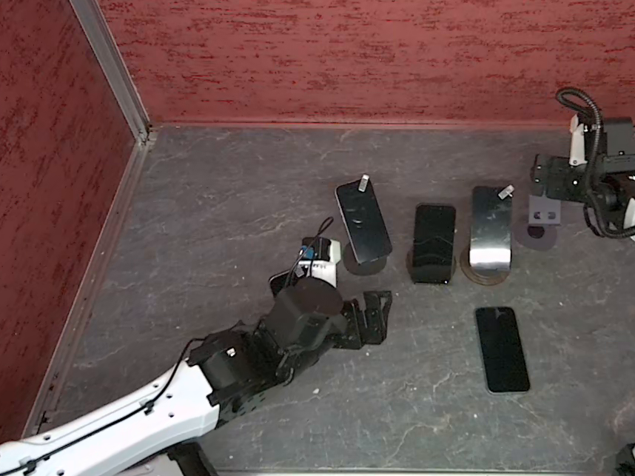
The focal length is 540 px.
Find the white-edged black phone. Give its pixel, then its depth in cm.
(507, 371), 87.3 cm
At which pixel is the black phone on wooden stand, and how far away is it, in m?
(434, 235), 0.944 m
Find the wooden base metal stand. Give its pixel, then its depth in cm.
(488, 274), 98.6 cm
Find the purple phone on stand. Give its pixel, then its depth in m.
(362, 213), 0.962 m
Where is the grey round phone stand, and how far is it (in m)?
(351, 262), 0.953 m
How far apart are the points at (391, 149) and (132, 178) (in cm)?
58.2
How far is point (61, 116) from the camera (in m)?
0.958
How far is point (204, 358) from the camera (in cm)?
55.1
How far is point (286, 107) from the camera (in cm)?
123.0
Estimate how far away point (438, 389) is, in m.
0.865
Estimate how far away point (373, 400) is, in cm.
85.5
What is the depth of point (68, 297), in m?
0.999
